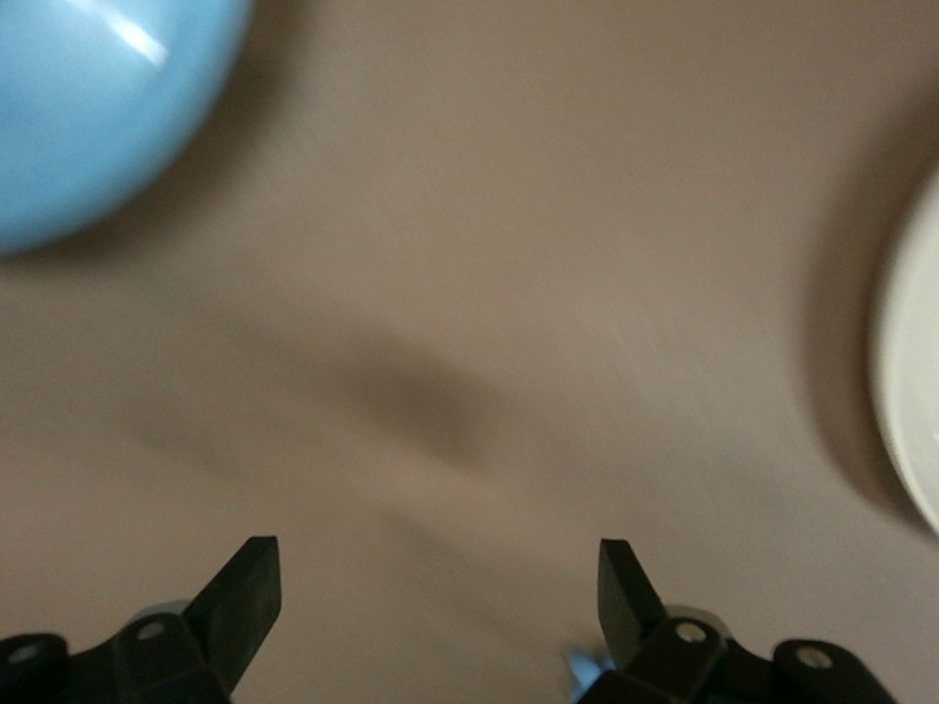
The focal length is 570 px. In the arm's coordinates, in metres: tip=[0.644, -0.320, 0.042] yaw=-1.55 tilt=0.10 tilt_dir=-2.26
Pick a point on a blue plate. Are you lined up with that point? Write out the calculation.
Blue plate: at (109, 81)
Going straight down, the gripper lands at: (437, 505)
Offset right in the image ≈ -0.095 m
Offset up in the image ≈ 0.146 m
Image right, in the arm's axes = (cos(yaw), sin(yaw)) = (cos(-1.55), sin(-1.55)) = (0.021, -1.000)
Image up, in the arm's axes = (-sin(yaw), cos(yaw)) = (1.000, 0.021)
Move = offset right × image right + offset up × image up = -0.095 × (0.021, -1.000) + 0.146 × (1.000, 0.021) = (0.144, 0.098) m
Goal = tip + move = (0.644, -0.320) + (0.144, 0.098) = (0.788, -0.222) m
Length of the move = √(0.144² + 0.098²) = 0.174 m
Lined up (within 0.02 m)? 0.174 ≥ 0.02, so no
